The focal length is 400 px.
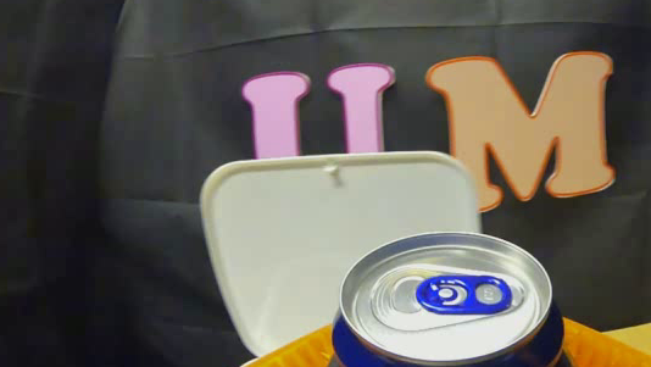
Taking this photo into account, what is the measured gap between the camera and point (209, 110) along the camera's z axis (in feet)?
2.531

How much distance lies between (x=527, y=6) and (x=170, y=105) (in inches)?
30.04

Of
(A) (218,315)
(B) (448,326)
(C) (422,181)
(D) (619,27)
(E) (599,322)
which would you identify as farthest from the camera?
(A) (218,315)

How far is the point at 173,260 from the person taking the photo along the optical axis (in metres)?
0.831

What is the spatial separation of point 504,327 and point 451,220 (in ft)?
0.510

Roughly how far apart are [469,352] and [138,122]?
35.41 inches

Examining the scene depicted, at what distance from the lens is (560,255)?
1.988 feet

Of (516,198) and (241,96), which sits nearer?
(516,198)

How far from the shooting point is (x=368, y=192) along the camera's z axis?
239mm

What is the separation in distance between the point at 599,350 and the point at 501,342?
0.045 meters

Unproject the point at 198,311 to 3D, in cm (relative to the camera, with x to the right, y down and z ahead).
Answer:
(-32.2, 34.0, 84.2)

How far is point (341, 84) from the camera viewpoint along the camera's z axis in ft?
2.177

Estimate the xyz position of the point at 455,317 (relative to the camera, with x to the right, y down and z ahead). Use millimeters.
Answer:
(31, 41, 93)

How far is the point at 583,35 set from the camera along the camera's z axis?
1.682ft

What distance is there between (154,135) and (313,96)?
0.397m

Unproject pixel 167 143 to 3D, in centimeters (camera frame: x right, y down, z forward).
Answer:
(-35.6, -8.5, 80.4)

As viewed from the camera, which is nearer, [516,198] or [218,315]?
[516,198]

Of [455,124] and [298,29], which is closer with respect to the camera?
[455,124]

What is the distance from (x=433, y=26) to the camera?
1.981ft

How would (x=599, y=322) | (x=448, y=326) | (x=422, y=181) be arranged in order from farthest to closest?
1. (x=599, y=322)
2. (x=422, y=181)
3. (x=448, y=326)

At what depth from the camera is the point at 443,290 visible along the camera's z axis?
0.326ft

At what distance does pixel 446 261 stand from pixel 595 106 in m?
0.617

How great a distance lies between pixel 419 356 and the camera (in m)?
0.085
